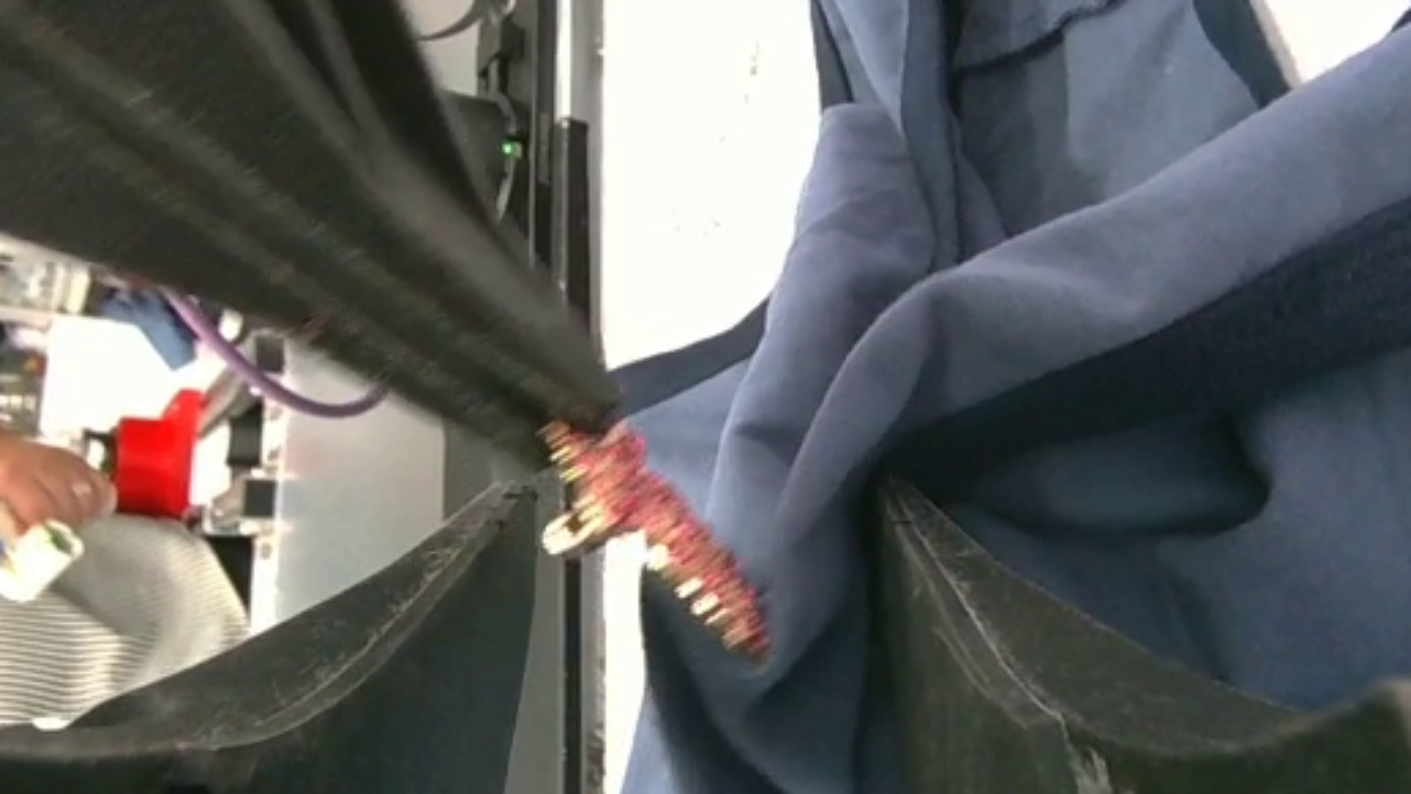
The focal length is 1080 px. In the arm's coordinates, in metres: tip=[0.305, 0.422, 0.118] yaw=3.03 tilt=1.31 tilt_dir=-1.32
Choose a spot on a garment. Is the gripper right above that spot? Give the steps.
Garment: pixel (1068, 148)
Where the gripper would land: (1135, 541)
Offset right in the image ≈ 0.000 m
Offset up in the image ≈ 0.081 m
Image right, in the arm's axes = (cos(yaw), sin(yaw)) = (cos(3.03), sin(3.03)) = (-0.994, 0.111)
Image up, in the arm's axes = (-sin(yaw), cos(yaw)) = (-0.111, -0.994)
Move = offset right × image right + offset up × image up = 0.000 × (-0.994, 0.111) + 0.081 × (-0.111, -0.994) = (-0.009, -0.081) m
Target = tip + move = (0.305, 0.422) + (-0.009, -0.081) = (0.296, 0.341) m
Distance to move = √((-0.009)² + (-0.081)²) = 0.081 m
Lined up (within 0.02 m)? 0.081 ≥ 0.02, so no
